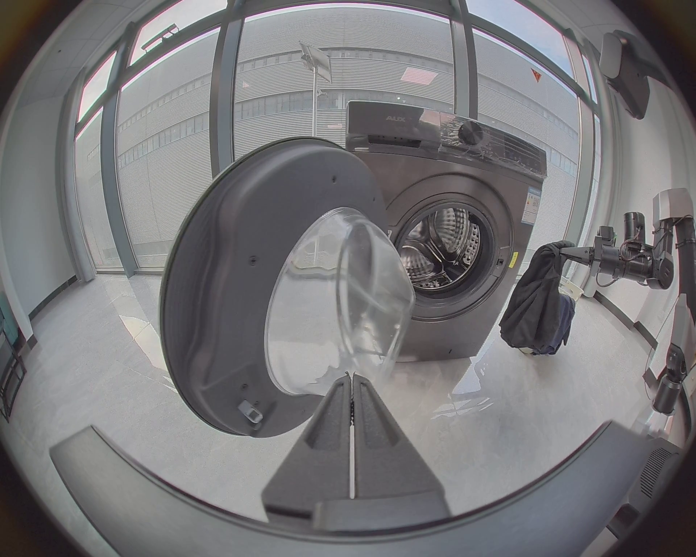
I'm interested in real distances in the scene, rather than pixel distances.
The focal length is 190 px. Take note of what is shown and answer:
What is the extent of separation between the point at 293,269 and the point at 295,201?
63 millimetres

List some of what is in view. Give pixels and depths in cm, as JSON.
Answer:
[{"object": "open door", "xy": [261, 291], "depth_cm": 14.8}]

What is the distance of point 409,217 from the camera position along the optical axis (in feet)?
1.48

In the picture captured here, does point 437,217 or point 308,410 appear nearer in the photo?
point 308,410

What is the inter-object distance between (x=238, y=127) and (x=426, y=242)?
1.34 meters

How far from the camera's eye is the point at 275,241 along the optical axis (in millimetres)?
149

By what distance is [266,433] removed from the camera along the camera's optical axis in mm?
186

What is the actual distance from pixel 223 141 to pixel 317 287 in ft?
4.22

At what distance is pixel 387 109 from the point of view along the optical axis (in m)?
0.32

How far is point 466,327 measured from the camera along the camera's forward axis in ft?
2.00

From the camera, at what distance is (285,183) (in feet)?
0.46

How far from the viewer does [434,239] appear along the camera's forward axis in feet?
2.48

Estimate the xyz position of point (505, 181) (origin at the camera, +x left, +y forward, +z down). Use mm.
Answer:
(-420, 372, -257)

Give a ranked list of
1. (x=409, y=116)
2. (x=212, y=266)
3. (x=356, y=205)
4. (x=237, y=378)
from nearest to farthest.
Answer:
1. (x=212, y=266)
2. (x=237, y=378)
3. (x=356, y=205)
4. (x=409, y=116)

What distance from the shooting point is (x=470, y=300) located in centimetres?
56.1

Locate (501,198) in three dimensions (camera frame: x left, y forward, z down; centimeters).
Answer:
(-41.7, 39.7, -21.6)

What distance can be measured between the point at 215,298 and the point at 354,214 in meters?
0.21

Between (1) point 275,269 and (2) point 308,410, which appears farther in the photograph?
(2) point 308,410
